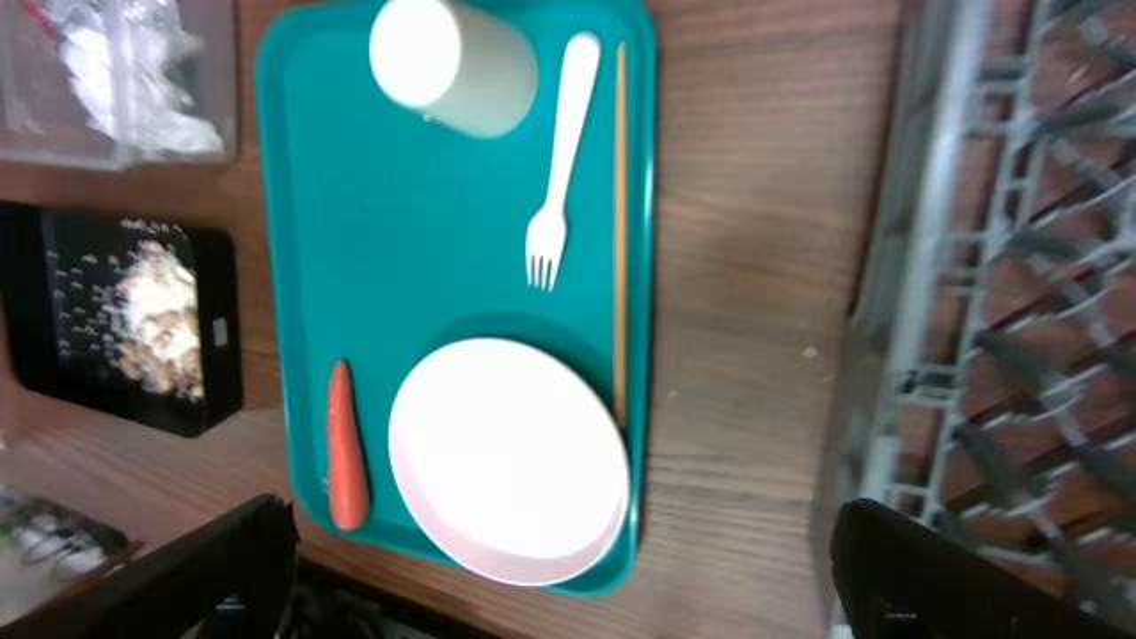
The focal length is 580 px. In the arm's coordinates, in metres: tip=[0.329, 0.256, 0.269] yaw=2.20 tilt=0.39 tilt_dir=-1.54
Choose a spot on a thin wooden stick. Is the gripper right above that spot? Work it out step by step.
Thin wooden stick: at (622, 55)
Spot straight below the gripper: (711, 284)
Offset right in the picture: about -0.058 m
Offset up in the picture: about 0.133 m
Picture right, in the arm's axes = (cos(yaw), sin(yaw)) = (cos(2.20), sin(2.20)) = (-0.589, 0.808)
Picture up, in the arm's axes = (-sin(yaw), cos(yaw)) = (-0.808, -0.589)
Move = offset right * picture right + offset up * picture up = -0.058 * (-0.589, 0.808) + 0.133 * (-0.808, -0.589) = (-0.073, -0.125) m
New position = tip + move = (0.329, 0.256) + (-0.073, -0.125) = (0.256, 0.131) m
Length of the move = sqrt((-0.073)^2 + (-0.125)^2) = 0.145 m
Lined up (within 0.02 m)? 0.145 >= 0.02, so no
